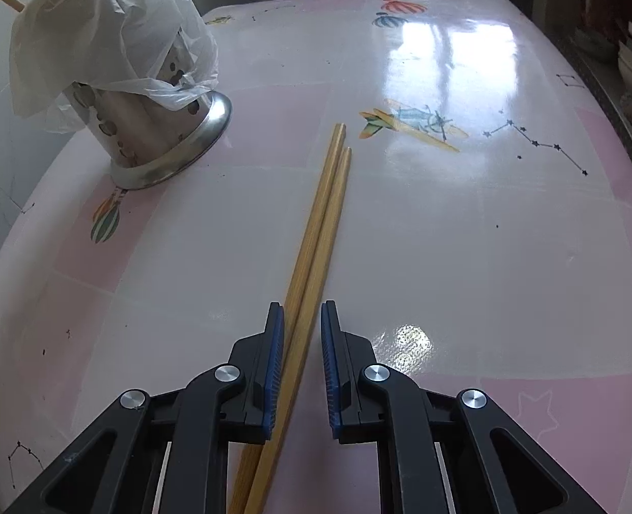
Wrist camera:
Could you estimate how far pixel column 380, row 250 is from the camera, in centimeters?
~14.4 centimeters
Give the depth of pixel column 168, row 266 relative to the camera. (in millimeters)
~163 millimeters
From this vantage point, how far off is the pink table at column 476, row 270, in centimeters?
~12.9 centimeters
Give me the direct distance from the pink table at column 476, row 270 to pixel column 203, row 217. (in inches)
~5.9 inches
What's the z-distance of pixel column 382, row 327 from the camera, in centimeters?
~12.6 centimeters
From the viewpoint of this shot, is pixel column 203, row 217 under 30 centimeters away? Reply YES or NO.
YES
